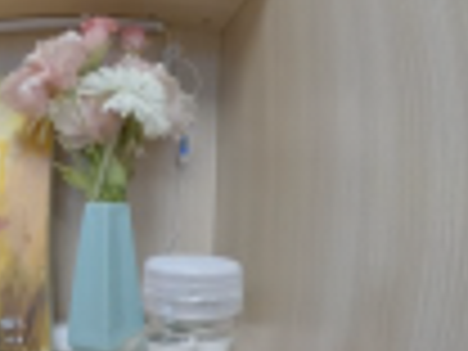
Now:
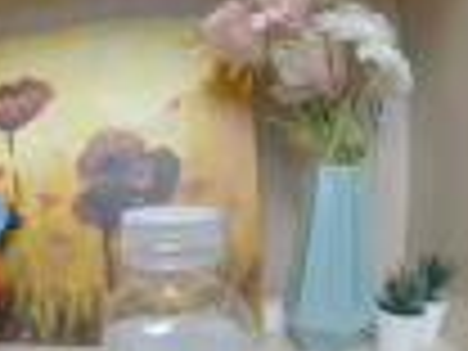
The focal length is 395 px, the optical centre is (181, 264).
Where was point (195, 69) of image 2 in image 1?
[10, 122]
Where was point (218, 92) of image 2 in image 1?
[24, 142]
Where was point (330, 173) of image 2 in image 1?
[94, 209]
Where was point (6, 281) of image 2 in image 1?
out of view
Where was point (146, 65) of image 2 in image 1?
out of view
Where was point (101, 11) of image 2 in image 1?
out of view
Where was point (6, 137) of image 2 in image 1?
out of view
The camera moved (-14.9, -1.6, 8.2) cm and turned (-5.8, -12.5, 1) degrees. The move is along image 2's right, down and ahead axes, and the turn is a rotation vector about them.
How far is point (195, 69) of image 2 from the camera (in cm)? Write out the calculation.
Match in image 1: (10, 122)
Lens distortion: too large to triangulate
Estimated depth ≈ 42.1 cm
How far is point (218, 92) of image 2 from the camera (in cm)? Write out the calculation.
Match in image 1: (24, 142)
Lens distortion: too large to triangulate
Estimated depth ≈ 42.1 cm
